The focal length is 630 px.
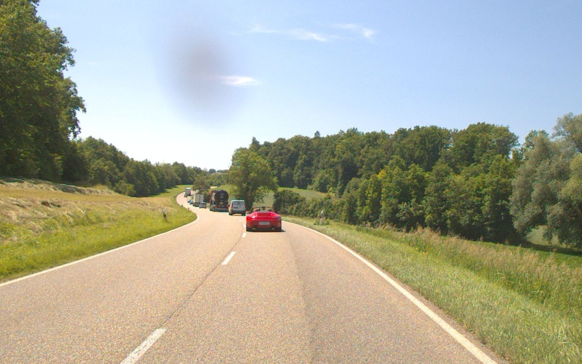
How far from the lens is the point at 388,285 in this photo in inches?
456

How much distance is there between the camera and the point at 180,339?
7.00 m

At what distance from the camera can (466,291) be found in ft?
32.7

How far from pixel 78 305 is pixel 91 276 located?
148 inches

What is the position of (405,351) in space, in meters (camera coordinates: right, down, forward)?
(1.18, 1.67, 6.44)

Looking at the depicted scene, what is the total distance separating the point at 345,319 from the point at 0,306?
16.7 feet

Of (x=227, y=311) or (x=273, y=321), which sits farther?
(x=227, y=311)

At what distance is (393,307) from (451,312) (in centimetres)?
89

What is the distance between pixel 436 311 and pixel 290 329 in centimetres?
242

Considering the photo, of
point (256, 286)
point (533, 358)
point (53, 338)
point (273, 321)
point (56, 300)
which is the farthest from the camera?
point (256, 286)

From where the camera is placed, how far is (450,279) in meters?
11.4

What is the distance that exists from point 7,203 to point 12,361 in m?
19.3

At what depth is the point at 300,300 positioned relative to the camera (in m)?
9.73

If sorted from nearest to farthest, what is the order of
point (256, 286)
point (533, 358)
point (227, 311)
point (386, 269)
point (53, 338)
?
point (533, 358) < point (53, 338) < point (227, 311) < point (256, 286) < point (386, 269)

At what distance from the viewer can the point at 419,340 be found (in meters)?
6.94

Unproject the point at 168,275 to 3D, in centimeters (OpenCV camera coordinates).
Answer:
(-251, 184, 1303)

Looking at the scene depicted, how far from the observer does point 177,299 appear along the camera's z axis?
32.6ft

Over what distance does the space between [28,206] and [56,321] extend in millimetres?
18184

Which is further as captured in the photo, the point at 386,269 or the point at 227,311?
the point at 386,269

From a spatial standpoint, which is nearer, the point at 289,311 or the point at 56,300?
the point at 289,311

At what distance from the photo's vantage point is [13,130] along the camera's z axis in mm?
47562

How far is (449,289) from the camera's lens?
979cm

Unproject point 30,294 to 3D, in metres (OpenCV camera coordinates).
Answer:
(-4.25, 1.75, 10.41)
